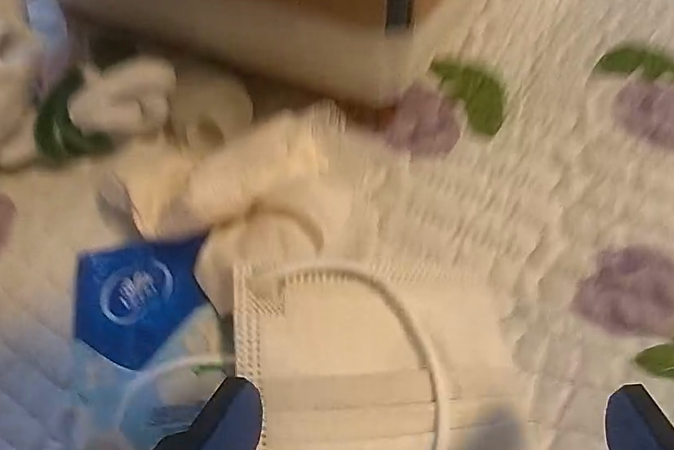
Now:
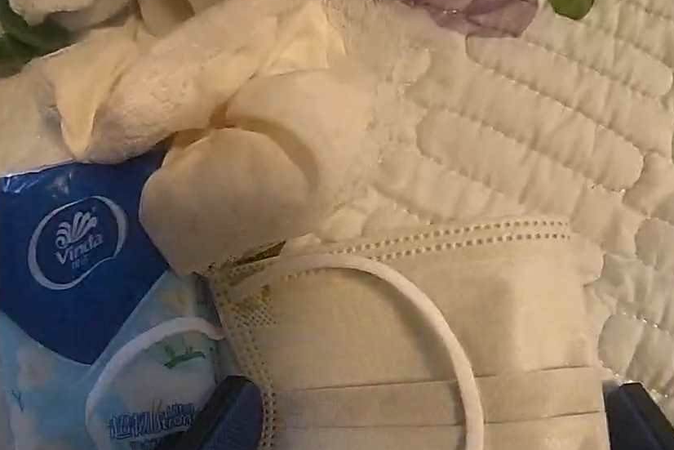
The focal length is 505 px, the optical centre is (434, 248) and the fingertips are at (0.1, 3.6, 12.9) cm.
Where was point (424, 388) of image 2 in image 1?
[406, 376]
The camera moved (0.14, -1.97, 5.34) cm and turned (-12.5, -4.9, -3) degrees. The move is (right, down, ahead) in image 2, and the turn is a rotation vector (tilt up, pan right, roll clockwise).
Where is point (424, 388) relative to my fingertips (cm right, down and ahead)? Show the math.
Match in image 1: (406, 376)
Lens distortion: small
Without the rotation = (406, 376) rotated by (12.5, 4.9, 3) degrees = (446, 263)
Disparity in y = 263 - 388 = -125 px
Pixels from centre = 263 - 248 = 15 px
Depth = (focal length * move down - pixels from centre * move ahead) / disparity = (505 * (-1.97) - 15 * 5.34) / (-125) = (-994.85 - 80.1) / (-125) = -1074.95 / (-125) = 8.6 cm
Right of the camera = (x - centre x) * depth / focal length = (424 - 434) * 8.6 / 505 = -0.2 cm
Down from the camera = (y - centre y) * depth / focal length = (388 - 248) * 8.6 / 505 = 2.4 cm
From the fingertips = (right, down, depth) - fingertips = (-0.2, 2.4, 8.6) - (0.1, 3.6, 12.9) = (-0.3, -1.2, -4.3) cm
Between the fingers? no
